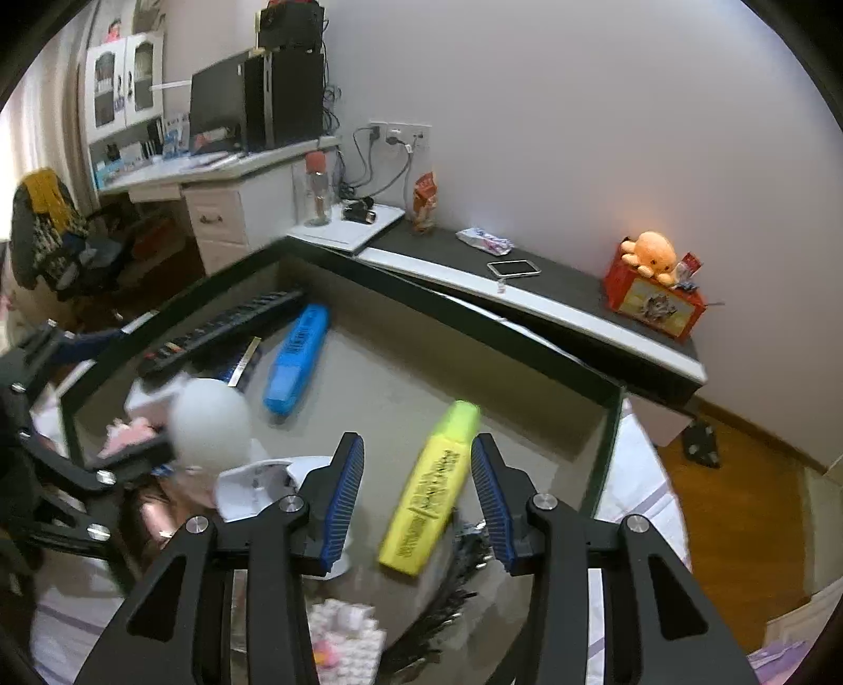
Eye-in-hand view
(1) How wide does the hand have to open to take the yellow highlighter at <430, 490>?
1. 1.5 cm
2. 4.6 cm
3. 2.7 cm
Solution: 3. 2.7 cm
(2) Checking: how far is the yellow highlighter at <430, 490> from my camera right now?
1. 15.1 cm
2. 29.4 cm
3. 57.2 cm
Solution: 1. 15.1 cm
